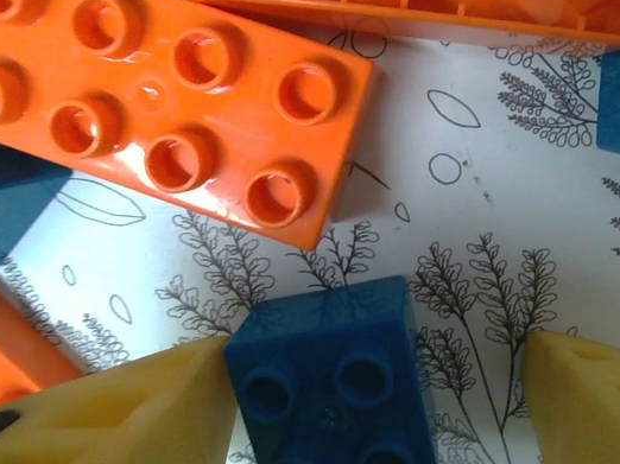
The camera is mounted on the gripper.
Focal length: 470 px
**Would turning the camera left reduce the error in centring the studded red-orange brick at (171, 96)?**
yes

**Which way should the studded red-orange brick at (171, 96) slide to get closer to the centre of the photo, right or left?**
right

